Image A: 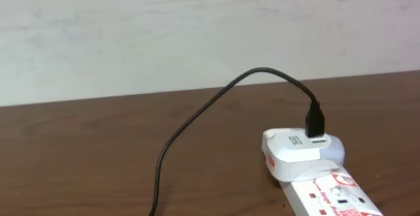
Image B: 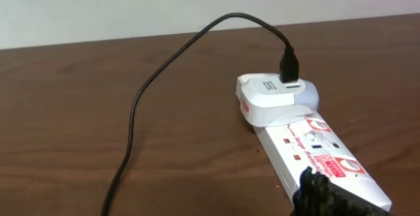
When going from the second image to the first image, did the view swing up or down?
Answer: up
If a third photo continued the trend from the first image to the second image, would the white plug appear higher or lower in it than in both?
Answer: higher
